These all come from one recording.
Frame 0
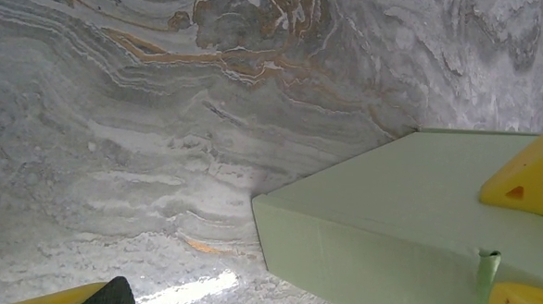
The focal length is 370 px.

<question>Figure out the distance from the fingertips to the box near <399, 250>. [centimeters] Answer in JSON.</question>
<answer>{"result_cm": 4}</answer>
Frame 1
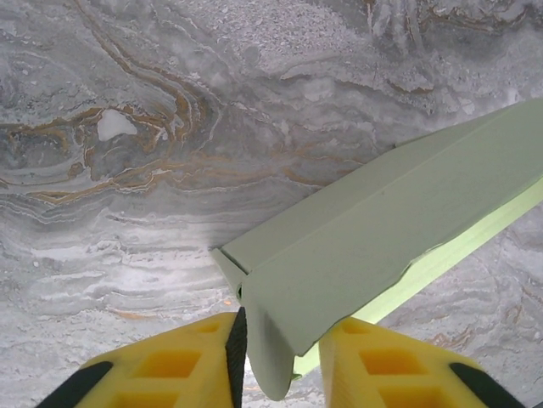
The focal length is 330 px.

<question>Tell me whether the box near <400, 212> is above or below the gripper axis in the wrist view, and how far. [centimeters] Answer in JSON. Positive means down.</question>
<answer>{"down_cm": -2}</answer>
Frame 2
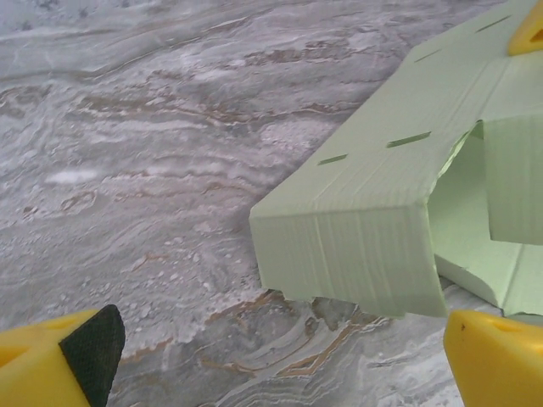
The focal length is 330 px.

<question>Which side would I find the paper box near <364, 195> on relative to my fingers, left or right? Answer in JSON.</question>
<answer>{"result": "right"}</answer>
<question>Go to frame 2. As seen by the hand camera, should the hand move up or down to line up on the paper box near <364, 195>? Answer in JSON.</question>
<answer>{"result": "up"}</answer>
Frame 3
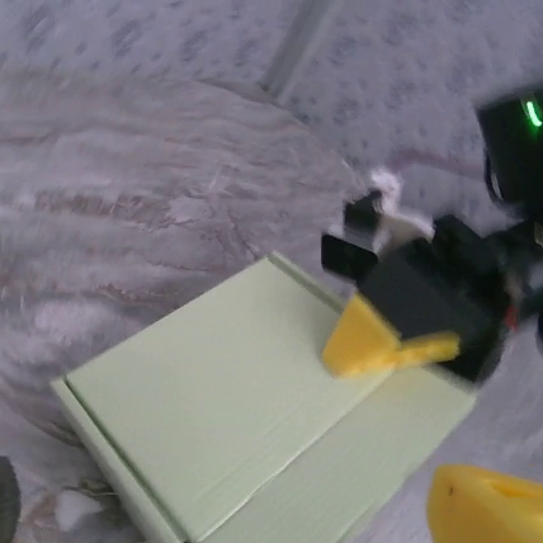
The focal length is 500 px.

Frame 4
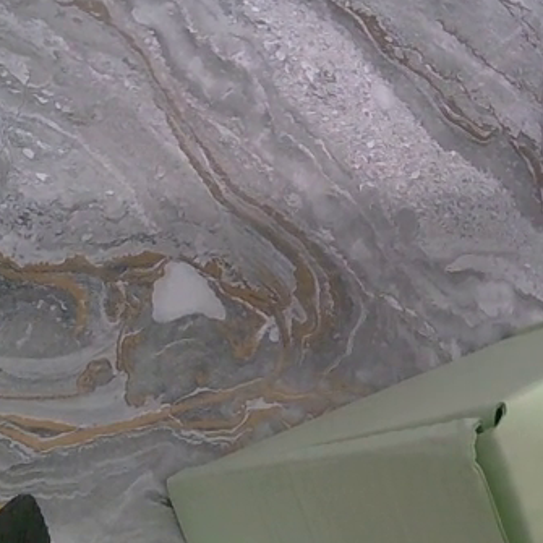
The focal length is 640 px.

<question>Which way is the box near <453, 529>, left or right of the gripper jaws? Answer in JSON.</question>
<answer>{"result": "right"}</answer>
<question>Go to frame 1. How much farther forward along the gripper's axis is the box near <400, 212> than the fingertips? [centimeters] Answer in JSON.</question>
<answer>{"result_cm": 3}</answer>
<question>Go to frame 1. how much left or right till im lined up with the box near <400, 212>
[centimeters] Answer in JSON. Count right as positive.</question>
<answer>{"right_cm": 4}</answer>
